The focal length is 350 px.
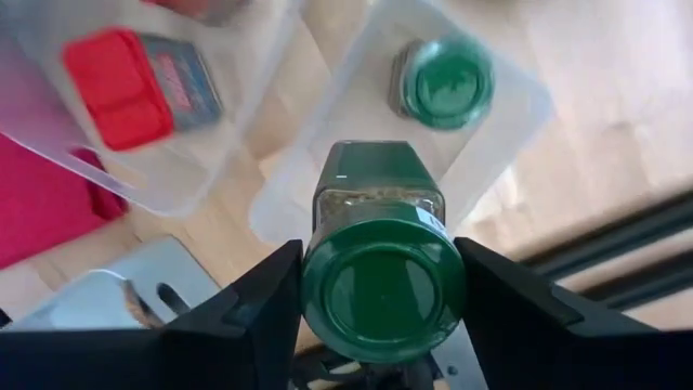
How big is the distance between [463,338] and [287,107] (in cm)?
25.8

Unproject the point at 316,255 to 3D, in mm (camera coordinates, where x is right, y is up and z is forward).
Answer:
(-7, -16, 91)

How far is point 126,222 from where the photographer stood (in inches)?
13.28

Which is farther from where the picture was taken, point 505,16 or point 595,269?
point 595,269

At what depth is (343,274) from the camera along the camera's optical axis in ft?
0.29

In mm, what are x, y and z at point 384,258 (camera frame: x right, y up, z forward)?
(10, -17, 88)

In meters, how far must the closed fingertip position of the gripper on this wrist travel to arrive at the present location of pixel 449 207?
0.21

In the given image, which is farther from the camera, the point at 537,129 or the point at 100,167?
the point at 100,167

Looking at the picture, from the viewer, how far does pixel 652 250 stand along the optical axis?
11.60 inches

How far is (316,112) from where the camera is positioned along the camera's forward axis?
0.29 meters

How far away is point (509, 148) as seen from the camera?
289 mm

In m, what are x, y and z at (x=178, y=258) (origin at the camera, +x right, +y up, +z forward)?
(-0.150, -0.059, 0.312)

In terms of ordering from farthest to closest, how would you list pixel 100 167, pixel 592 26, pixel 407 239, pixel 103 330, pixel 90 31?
pixel 100 167 > pixel 90 31 > pixel 592 26 > pixel 407 239 > pixel 103 330

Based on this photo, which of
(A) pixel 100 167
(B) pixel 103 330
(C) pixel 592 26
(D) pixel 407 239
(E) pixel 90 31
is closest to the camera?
(B) pixel 103 330

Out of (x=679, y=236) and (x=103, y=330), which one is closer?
(x=103, y=330)

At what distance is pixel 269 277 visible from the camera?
0.253 ft

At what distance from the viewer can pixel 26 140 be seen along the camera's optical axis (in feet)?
1.02

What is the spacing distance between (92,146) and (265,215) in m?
0.17

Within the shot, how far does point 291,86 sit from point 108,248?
249 millimetres

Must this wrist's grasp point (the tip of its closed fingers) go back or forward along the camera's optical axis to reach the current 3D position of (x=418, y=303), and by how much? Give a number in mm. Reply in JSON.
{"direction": "back", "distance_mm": 19}

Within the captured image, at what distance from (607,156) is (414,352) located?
0.28m

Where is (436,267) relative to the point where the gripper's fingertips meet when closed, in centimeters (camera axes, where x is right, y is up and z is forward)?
(1.2, 0.0, -2.1)

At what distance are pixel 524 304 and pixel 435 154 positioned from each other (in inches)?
9.35

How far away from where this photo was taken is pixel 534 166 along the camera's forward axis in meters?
0.29

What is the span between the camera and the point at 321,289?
0.298 ft

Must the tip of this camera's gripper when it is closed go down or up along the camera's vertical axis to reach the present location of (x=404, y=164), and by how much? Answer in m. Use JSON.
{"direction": "up", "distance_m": 0.029}

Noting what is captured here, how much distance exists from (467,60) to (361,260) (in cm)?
12.9
